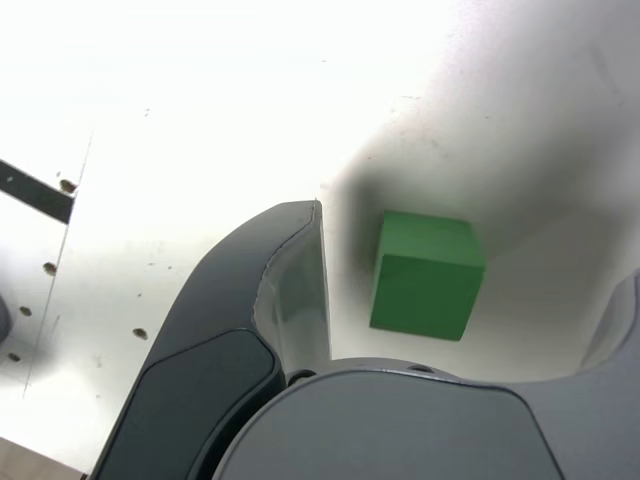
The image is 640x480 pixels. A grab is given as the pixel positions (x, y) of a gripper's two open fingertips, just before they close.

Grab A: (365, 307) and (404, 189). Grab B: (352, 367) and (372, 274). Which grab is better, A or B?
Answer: A

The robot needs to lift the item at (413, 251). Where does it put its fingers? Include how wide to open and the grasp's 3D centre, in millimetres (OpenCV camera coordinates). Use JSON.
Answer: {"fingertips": [[352, 253], [488, 268]], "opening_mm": 64, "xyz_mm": [49, 10, 185]}

